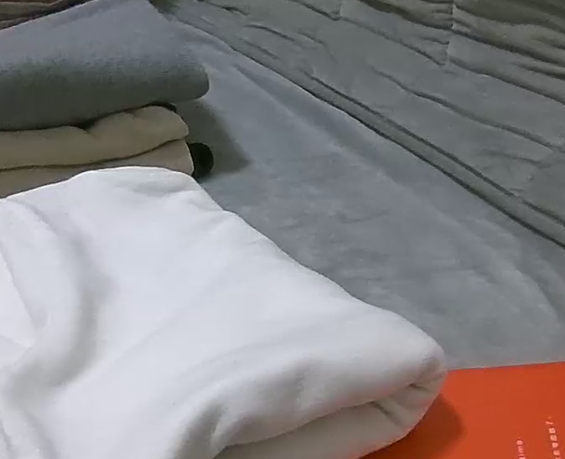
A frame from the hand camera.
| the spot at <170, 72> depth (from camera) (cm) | 41.7 |
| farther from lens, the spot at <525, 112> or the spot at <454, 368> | spot at <525, 112> |
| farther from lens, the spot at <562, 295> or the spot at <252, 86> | spot at <252, 86> |
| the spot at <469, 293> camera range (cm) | 33.9 |
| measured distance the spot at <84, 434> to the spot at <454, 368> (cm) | 17.7 |
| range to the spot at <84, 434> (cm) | 19.7 |
